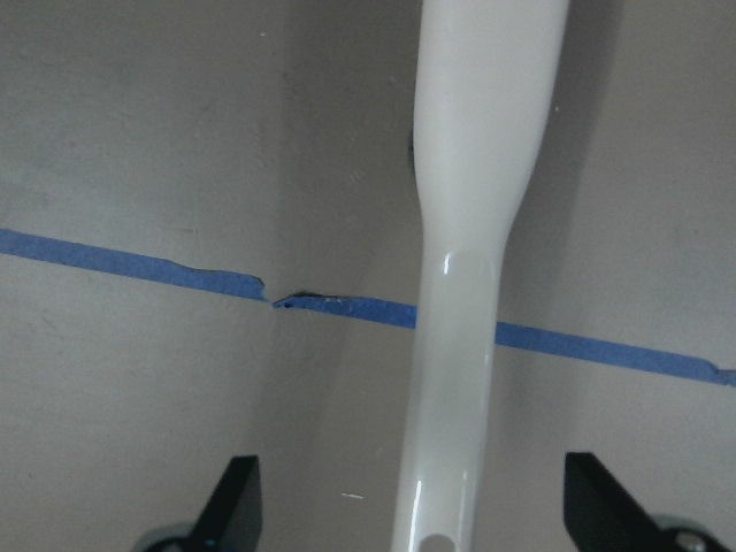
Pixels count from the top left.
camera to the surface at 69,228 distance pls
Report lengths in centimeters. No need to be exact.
21 cm.
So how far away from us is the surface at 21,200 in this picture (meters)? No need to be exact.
0.21 m.
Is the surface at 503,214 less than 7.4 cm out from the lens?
No.
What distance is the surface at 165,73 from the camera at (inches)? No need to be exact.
8 in.
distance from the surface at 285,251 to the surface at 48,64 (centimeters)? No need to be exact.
11 cm.
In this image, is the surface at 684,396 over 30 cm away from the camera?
No.
